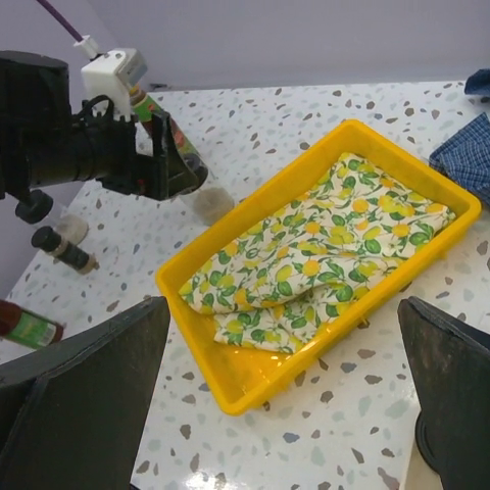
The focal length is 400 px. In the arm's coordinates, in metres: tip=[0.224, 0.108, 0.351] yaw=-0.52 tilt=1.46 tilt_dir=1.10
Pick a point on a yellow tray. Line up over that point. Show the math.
Yellow tray: pixel (242, 377)
Where the gripper would land: (404, 435)
Error right in the picture ≈ -0.189 m
Error up in the picture ≈ 0.076 m
Picture right, in the arm's axes = (cos(yaw), sin(yaw)) = (cos(-0.52), sin(-0.52)) = (0.868, -0.497)
Picture up, in the arm's axes = (-sin(yaw), cos(yaw)) = (0.497, 0.868)
Move = error right * picture right + error up * picture up = -0.189 * (0.868, -0.497) + 0.076 * (0.497, 0.868) = (-0.126, 0.160) m
Target = tip + move = (0.224, 0.108) + (-0.126, 0.160) = (0.098, 0.268) m
Length of the move = sqrt((-0.126)^2 + 0.160^2) = 0.204 m
Already lined up (within 0.02 m)? 0.204 >= 0.02, so no
